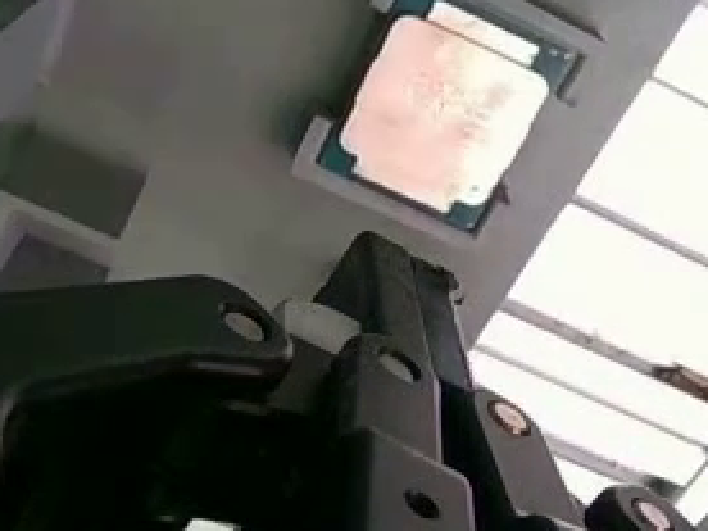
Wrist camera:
Operator: What distance separates the cpu seen at (442,116) from the camera (m)? Answer in JSON.
Robot: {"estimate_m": 0.260}
Operator: What's the straight distance from the point at (221,373) over to the cpu seen at (442,116) (m)? Answer in JSON.
Robot: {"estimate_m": 0.166}
Operator: Between the point at (168,273) and the point at (352,262), how far is it (m)? Answer in JSON.
Robot: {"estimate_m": 0.148}
Operator: What depth does the camera see the point at (221,373) at (m)? Answer in JSON.
Robot: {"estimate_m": 0.106}
Operator: Of the point at (324,242) and the point at (352,262), which has the smaller depth? Answer in JSON.
Robot: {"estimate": "point at (352,262)"}
Operator: Please report the distance between the lens and the point at (455,147). Report lengths in m. Answer in JSON.
Robot: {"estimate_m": 0.264}
Operator: Find the depth of the point at (103,137). Report lengths in m. Answer in JSON.
Robot: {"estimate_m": 0.278}
Operator: How much greater is the camera distance to the point at (168,273) than to the point at (388,91) (m)? Answer in JSON.
Robot: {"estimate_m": 0.041}
